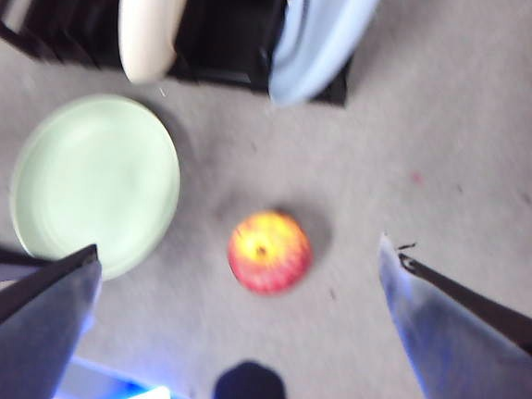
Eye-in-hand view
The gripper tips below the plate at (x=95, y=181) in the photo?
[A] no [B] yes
[B] yes
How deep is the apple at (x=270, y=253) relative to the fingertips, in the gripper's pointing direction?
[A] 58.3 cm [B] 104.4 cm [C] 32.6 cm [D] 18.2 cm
[D] 18.2 cm
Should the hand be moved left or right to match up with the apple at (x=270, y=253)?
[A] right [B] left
[A] right
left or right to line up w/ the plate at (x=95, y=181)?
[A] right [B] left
[B] left
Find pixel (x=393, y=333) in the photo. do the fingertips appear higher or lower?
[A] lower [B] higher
[B] higher
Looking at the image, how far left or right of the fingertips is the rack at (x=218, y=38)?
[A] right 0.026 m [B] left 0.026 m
[B] left 0.026 m
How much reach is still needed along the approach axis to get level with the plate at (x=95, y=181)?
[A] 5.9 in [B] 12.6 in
[B] 12.6 in
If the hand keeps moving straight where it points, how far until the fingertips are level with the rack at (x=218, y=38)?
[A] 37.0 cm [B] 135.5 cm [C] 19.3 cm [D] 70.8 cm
[A] 37.0 cm
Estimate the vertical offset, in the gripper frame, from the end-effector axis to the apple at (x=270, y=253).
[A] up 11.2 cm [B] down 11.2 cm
[B] down 11.2 cm
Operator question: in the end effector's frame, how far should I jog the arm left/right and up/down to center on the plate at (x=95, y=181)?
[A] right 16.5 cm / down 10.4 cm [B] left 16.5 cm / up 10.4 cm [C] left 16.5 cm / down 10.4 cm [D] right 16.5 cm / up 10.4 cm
[C] left 16.5 cm / down 10.4 cm
